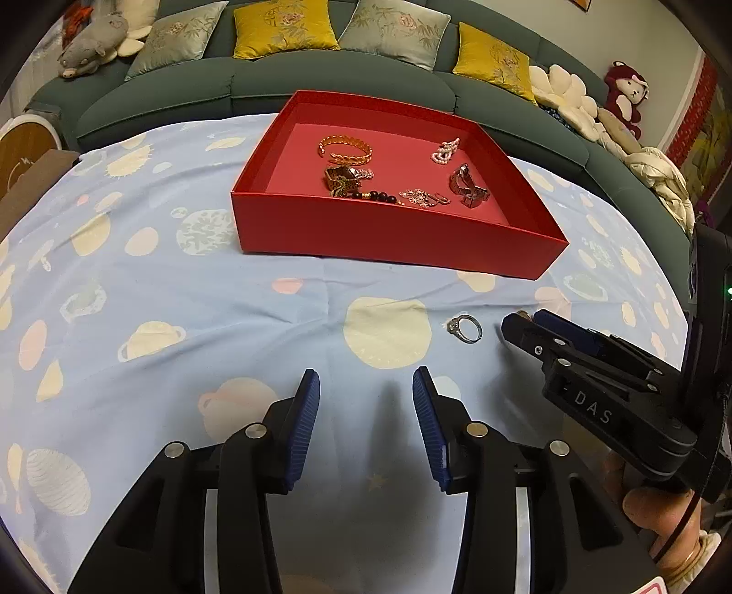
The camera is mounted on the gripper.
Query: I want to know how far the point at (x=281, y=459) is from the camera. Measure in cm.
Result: 6.9
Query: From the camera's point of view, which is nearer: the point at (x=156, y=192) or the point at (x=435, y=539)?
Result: point at (x=435, y=539)
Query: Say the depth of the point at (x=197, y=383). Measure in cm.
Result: 12.6
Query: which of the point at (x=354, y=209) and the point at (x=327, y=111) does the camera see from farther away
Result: point at (x=327, y=111)
